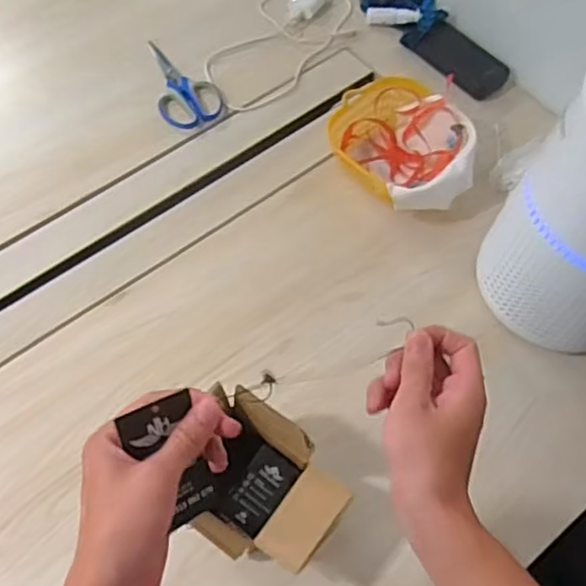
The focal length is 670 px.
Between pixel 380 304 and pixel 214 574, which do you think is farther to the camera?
pixel 380 304

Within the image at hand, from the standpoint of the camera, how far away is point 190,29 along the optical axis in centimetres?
101.7

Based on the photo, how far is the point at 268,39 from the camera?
1023 mm

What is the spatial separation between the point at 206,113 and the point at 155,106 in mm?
74

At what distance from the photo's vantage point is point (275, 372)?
30.46 inches

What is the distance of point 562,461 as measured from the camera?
80.9cm

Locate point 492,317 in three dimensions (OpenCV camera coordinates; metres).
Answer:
(0.244, 0.031, 0.826)

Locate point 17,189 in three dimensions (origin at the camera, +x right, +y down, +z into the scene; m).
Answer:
(-0.360, -0.135, 0.854)

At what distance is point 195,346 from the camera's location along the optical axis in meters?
0.784

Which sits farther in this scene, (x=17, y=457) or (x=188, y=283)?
(x=188, y=283)

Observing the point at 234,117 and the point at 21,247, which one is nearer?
the point at 21,247

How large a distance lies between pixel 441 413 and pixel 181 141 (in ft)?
2.040

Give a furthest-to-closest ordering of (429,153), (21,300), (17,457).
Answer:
(429,153)
(21,300)
(17,457)

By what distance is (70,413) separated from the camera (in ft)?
2.420

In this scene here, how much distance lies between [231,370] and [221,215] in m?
0.209

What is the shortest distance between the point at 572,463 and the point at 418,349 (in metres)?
0.457

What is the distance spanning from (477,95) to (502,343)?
0.414 metres

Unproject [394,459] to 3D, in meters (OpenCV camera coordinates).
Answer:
(0.063, 0.104, 0.419)

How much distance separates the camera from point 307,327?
79.9 centimetres

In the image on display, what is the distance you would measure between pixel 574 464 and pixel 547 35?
22.59 inches

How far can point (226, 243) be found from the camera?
84.2 cm

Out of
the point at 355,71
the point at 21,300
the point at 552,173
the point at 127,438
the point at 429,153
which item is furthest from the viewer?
the point at 355,71

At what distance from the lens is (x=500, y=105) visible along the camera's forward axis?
988 mm
